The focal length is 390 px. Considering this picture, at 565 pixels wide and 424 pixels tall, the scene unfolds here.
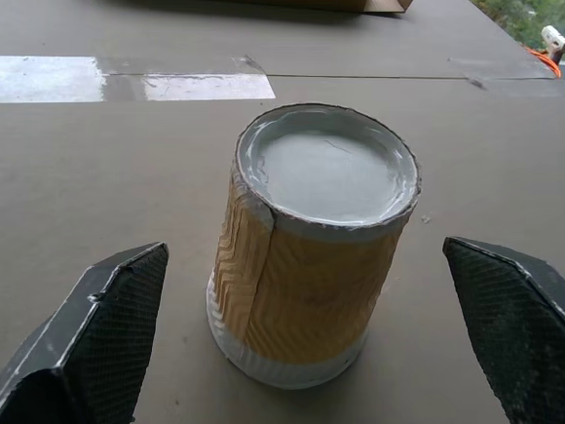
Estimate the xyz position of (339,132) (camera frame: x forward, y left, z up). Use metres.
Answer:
(0.123, -0.018, 0.025)

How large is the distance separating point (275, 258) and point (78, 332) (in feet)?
0.171

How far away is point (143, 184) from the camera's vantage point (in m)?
0.202

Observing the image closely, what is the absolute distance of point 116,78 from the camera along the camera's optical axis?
0.871 feet

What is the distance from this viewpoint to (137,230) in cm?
18.1

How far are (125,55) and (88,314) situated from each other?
0.277 meters

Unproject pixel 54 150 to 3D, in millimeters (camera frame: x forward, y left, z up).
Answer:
(210, 128, 35)

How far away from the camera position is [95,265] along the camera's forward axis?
0.249 feet

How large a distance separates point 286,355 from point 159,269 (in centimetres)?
5.6

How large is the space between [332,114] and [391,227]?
0.045 metres

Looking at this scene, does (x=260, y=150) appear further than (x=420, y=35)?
No

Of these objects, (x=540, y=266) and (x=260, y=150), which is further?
(x=260, y=150)

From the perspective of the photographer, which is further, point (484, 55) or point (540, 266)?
point (484, 55)

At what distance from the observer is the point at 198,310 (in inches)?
6.26

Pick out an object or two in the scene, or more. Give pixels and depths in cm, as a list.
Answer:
- lone cup [309,245]: 9.5 cm

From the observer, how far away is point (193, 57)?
0.297 meters

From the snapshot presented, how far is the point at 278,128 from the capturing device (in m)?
0.118

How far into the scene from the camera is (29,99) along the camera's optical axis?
0.779 ft
